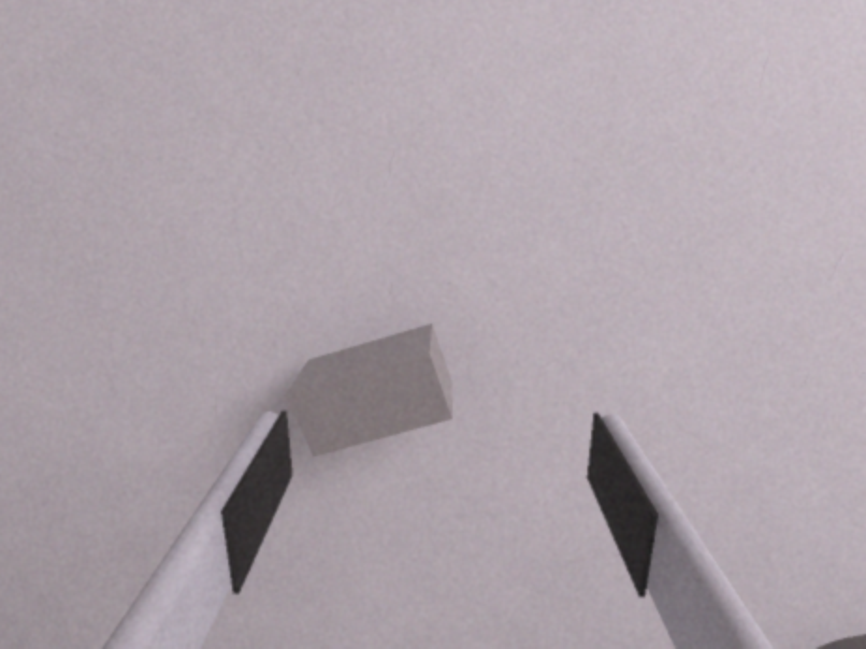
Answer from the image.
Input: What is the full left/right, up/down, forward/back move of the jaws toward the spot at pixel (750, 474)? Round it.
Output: Travel 12 centimetres to the right, 6 centimetres down and 7 centimetres forward.
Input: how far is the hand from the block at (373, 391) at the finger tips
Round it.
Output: 5 centimetres, roughly.
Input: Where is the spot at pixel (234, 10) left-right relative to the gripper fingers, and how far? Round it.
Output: Estimate: 6 centimetres to the left.
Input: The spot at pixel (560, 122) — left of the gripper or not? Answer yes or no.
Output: no
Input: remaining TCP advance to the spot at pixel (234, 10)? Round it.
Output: Something like 7 centimetres.
